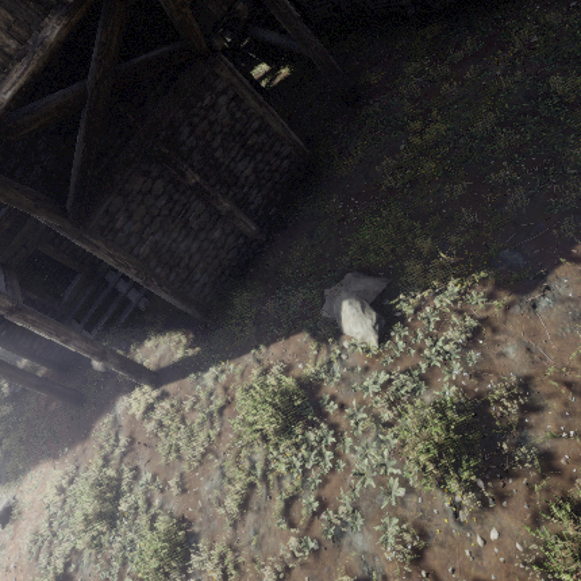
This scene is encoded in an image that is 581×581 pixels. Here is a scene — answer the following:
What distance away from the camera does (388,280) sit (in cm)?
867

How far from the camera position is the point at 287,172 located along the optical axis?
11.5 m

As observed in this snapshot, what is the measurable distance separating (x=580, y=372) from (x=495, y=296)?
1.54m

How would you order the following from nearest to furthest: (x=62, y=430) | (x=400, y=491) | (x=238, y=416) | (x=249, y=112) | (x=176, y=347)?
(x=400, y=491), (x=238, y=416), (x=249, y=112), (x=176, y=347), (x=62, y=430)

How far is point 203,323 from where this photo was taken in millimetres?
11849

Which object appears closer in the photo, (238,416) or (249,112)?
(238,416)

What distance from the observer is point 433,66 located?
1114 centimetres

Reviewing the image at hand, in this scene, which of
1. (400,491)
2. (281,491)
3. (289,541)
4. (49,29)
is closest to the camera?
(49,29)

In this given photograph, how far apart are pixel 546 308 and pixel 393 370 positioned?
2.43 m

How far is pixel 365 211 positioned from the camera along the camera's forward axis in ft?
32.5

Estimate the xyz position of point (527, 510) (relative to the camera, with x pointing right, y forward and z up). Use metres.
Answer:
(2.78, 5.97, -2.58)

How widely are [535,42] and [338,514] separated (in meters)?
10.3

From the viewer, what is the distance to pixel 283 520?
7.79 m

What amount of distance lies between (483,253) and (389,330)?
206 cm

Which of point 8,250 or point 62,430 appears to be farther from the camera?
point 62,430

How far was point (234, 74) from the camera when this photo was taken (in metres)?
9.43

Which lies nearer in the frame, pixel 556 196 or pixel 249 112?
pixel 556 196

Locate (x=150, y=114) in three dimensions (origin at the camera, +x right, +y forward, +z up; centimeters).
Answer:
(-305, 873, 385)

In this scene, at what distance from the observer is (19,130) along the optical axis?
6199 mm

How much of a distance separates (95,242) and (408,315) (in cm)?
662

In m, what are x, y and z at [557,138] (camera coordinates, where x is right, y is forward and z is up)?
(4.69, 8.16, 2.77)

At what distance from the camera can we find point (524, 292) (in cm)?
723

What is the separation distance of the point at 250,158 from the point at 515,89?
5.90 metres
